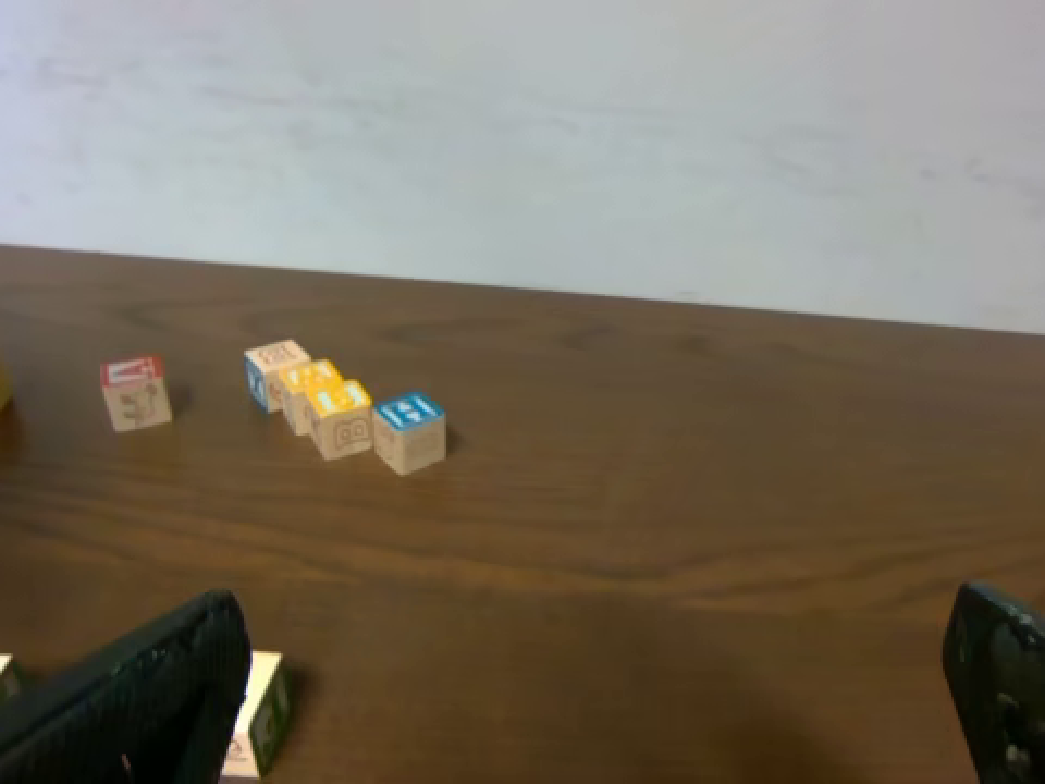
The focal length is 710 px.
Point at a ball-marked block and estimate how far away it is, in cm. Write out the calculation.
Position in the image: (279, 356)
Endpoints: (253, 395), (288, 340)
Size in the image = sqrt((288 - 253)^2 + (395 - 340)^2) = 65 px
Real size ≈ 3.9 cm
Distance from the camera = focal length * real size / size in the image = 710 * 3.9 / 65 = 42.6 cm
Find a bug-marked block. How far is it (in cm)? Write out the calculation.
Position in the image: (410, 421)
Endpoints: (410, 395), (410, 471)
Size in the image = 471 - 395 = 76 px
Real size ≈ 4.2 cm
Distance from the camera = focal length * real size / size in the image = 710 * 4.2 / 76 = 39.2 cm
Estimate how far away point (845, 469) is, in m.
0.43
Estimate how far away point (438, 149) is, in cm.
55.9
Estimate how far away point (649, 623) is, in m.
0.31
